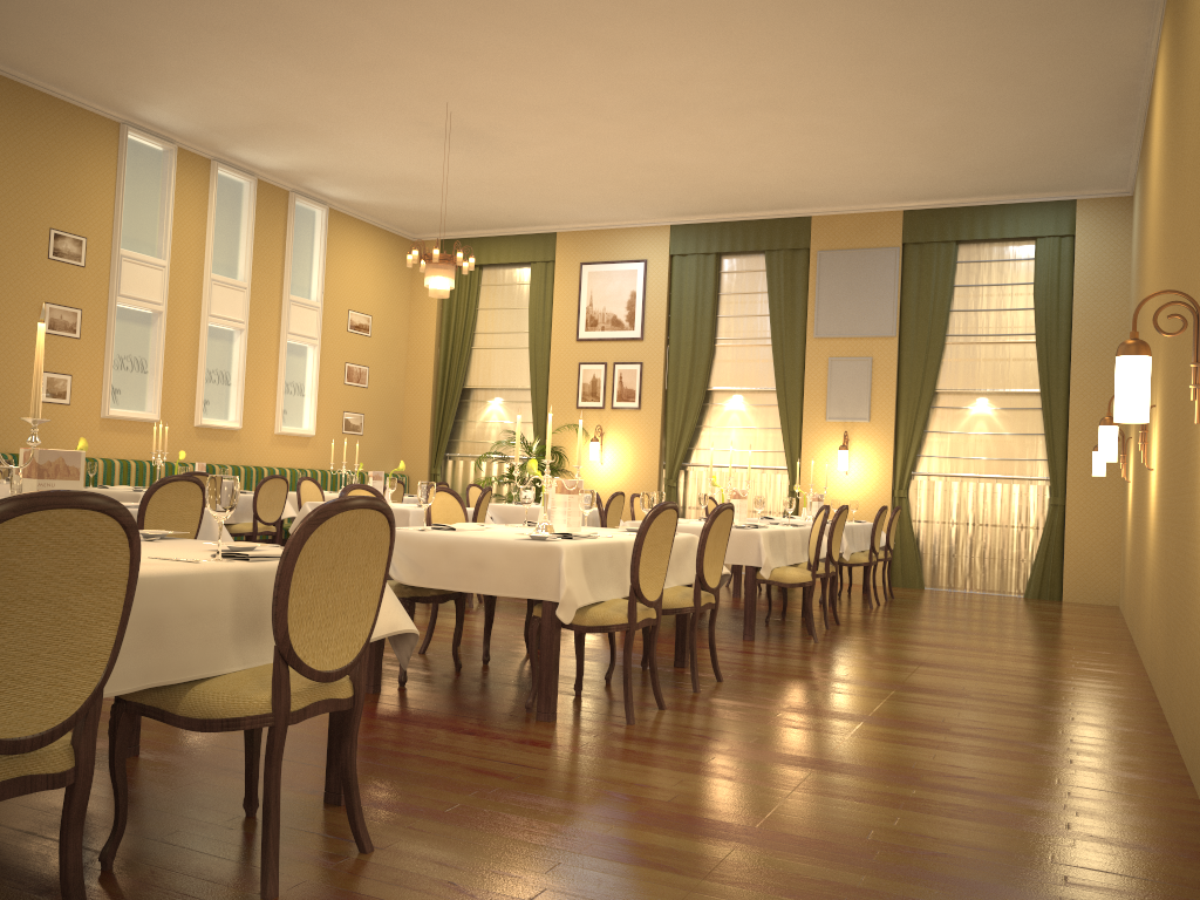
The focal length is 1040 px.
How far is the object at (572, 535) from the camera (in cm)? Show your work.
Edge pixels: (552, 536), (599, 535)
Physical size ≈ 21.7 cm
Size in pixels = sqrt((599 - 552)^2 + (536 - 535)^2) = 47 px
Depth = focal length * physical size / size in pixels = 1040 * 21.7 / 47 = 480.2 cm
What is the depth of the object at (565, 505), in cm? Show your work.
Edge pixels: (565, 478), (565, 532)
Physical size ≈ 28.1 cm
Size in pixels = 532 - 478 = 54 px
Depth = focal length * physical size / size in pixels = 1040 * 28.1 / 54 = 541.2 cm
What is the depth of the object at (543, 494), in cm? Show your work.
Edge pixels: (532, 458), (527, 526)
Physical size ≈ 35.5 cm
Size in pixels = sqrt((532 - 527)^2 + (526 - 458)^2) = 68 px
Depth = focal length * physical size / size in pixels = 1040 * 35.5 / 68 = 542.9 cm
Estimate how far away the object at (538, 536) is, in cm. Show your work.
Edge pixels: (517, 537), (561, 539)
Physical size ≈ 19.0 cm
Size in pixels = sqrt((561 - 517)^2 + (539 - 537)^2) = 44 px
Depth = focal length * physical size / size in pixels = 1040 * 19.0 / 44 = 449.1 cm
